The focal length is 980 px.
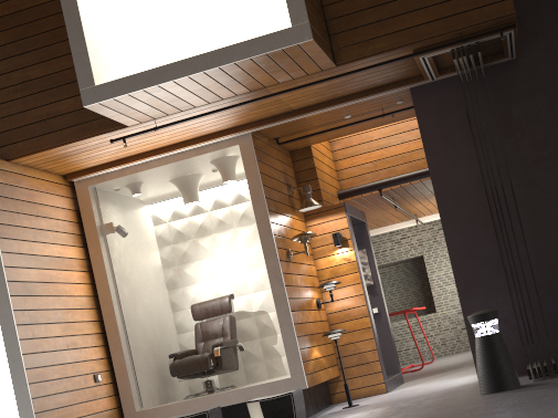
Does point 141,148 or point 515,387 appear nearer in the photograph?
point 515,387

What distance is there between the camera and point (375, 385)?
11.4m

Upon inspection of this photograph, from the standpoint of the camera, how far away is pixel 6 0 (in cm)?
960

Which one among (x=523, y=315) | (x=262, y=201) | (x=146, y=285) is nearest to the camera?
(x=523, y=315)

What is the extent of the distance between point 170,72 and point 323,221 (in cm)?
405

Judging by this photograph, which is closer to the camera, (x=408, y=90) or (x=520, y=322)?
(x=520, y=322)

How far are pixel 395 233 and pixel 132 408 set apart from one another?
999 centimetres

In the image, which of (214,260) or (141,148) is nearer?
(141,148)

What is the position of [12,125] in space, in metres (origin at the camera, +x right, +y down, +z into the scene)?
(-2.51, -0.78, 9.46)

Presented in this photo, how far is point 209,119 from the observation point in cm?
956

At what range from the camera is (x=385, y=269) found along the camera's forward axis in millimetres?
20217

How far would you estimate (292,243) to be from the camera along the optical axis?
35.3ft

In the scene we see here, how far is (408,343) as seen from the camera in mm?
19056

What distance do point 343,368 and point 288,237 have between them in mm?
1547

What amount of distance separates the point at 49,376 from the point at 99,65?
2.88m

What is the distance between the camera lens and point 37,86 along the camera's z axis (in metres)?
9.43

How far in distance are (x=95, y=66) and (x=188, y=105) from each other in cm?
94

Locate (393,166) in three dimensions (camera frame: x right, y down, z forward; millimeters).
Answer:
(1520, -558, 12961)

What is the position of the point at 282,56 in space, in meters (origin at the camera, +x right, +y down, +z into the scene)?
(0.03, -1.23, 8.10)

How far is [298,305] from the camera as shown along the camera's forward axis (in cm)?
1034

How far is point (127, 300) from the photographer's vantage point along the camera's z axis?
1080 centimetres

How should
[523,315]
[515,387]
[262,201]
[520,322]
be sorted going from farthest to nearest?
[262,201], [520,322], [523,315], [515,387]

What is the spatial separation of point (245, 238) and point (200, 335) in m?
1.30
